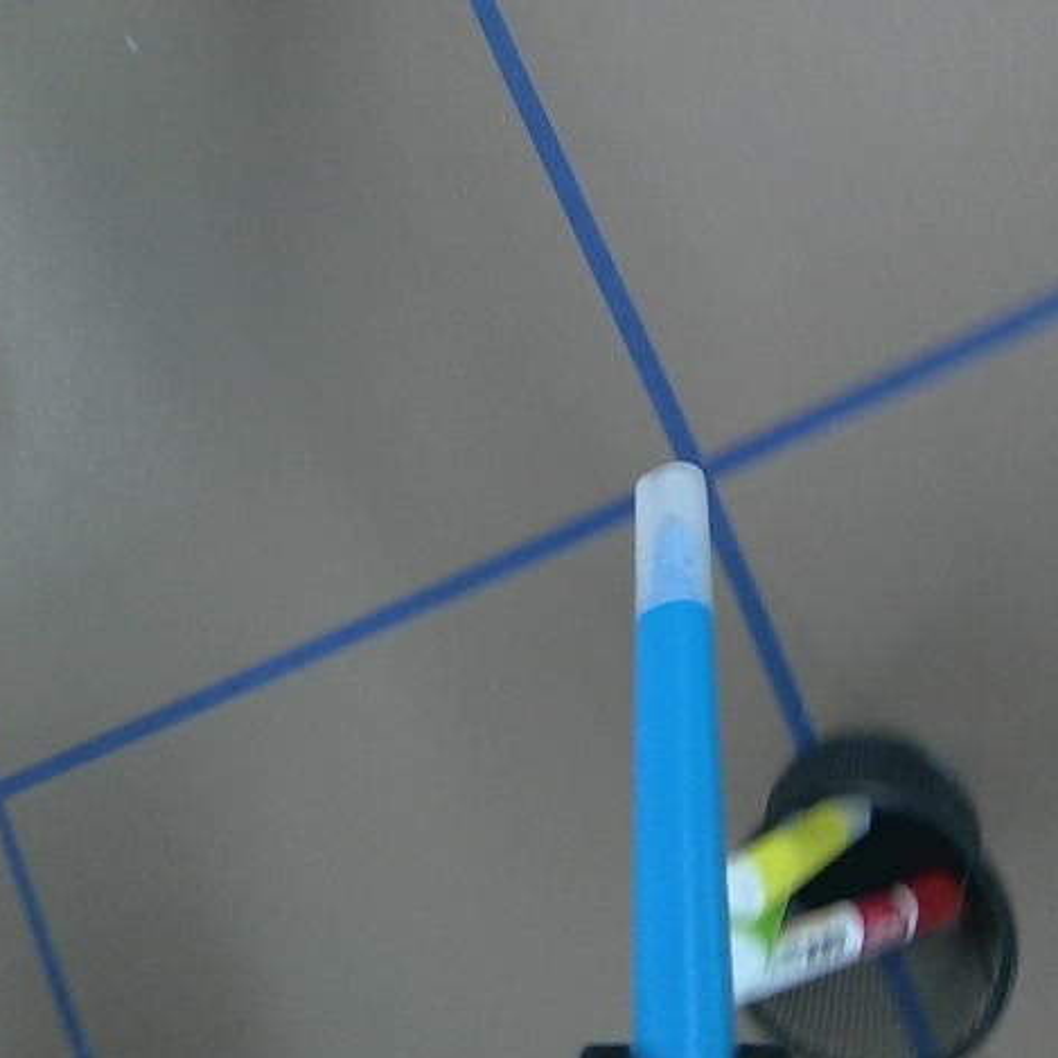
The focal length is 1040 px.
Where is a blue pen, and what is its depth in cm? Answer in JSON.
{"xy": [680, 896], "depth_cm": 16.0}
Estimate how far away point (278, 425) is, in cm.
48.1
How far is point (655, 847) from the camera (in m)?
0.168
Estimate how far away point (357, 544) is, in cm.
47.2
